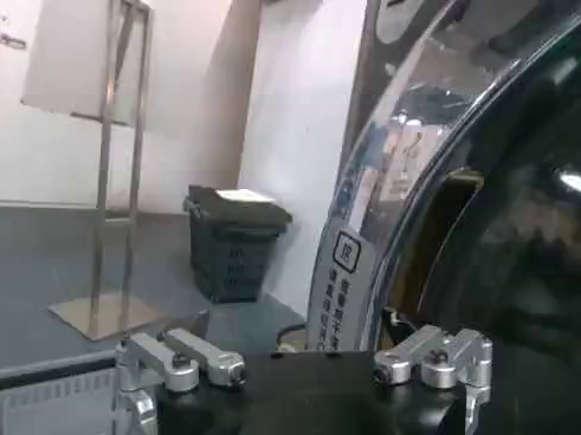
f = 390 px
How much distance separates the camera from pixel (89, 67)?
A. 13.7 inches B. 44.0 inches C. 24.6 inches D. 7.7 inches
B.
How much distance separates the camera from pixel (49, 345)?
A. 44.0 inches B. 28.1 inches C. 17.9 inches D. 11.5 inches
A.
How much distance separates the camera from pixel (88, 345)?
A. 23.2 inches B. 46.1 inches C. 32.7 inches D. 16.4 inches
B.
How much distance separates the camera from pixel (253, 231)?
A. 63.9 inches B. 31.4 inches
A.
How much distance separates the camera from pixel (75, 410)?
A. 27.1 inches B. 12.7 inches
A.
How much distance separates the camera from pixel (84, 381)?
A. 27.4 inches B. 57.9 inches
A.
